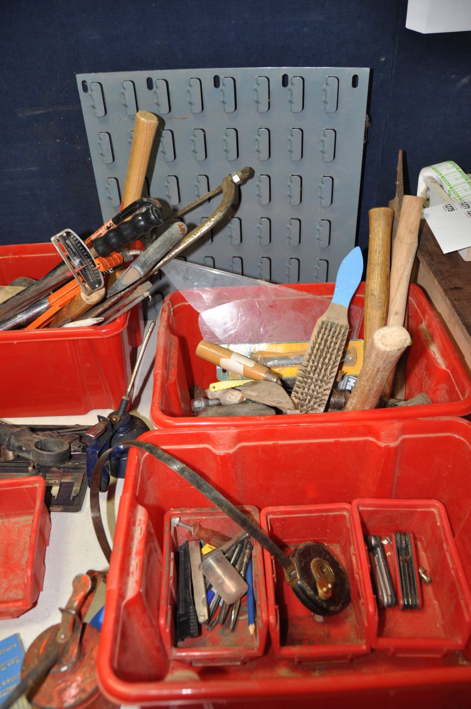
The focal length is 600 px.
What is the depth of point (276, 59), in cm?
71.9
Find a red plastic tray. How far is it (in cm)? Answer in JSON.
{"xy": [290, 609], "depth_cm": 63.0}
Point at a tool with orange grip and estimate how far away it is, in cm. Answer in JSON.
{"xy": [72, 295], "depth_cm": 70.0}
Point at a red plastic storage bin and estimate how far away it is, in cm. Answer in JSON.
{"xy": [218, 636], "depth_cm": 60.4}
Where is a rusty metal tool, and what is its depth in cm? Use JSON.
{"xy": [189, 237], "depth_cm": 70.2}
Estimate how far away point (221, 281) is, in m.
0.763
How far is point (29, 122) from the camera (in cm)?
76.6
